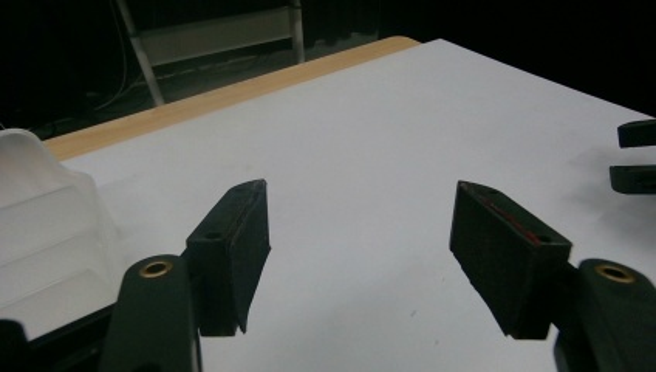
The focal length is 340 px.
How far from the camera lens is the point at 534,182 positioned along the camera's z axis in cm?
31.0

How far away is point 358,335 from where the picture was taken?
212 mm

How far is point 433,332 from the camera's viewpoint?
0.697 ft

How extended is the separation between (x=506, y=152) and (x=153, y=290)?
35.8 cm

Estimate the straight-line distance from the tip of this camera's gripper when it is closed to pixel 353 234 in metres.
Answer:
0.158

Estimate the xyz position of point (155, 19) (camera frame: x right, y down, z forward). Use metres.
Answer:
(-0.707, -0.683, 1.364)

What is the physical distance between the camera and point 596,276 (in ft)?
0.202

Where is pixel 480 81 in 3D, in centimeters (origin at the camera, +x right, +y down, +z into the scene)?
(20.6, -14.2, 45.4)

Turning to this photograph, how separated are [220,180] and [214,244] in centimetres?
26.2

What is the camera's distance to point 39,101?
1286 millimetres

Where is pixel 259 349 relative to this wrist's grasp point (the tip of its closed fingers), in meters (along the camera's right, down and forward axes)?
(-0.052, 0.093, 0.092)

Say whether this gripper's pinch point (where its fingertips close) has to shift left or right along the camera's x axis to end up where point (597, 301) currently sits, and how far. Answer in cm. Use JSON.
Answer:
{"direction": "right", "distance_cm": 3.6}

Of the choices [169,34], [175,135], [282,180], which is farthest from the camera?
[169,34]

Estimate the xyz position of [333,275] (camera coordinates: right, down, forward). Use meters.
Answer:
(0.004, 0.064, 0.242)

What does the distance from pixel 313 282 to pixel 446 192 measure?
0.147 meters

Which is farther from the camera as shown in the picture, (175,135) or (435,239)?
(175,135)

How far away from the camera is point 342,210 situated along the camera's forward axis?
0.943 feet

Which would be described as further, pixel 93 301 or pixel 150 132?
pixel 150 132

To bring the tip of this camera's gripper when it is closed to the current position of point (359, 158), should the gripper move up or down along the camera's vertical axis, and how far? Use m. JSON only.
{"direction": "up", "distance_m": 0.035}

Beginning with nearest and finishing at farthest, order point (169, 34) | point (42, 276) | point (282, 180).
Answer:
point (42, 276) < point (282, 180) < point (169, 34)

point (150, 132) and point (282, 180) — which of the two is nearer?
point (282, 180)

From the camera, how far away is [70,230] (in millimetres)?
239

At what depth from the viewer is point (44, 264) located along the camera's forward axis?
9.05 inches

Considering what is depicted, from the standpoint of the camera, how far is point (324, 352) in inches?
8.04

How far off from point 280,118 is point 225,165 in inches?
3.75

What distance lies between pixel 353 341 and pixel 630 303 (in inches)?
6.89

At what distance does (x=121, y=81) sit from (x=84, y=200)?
160.6 cm
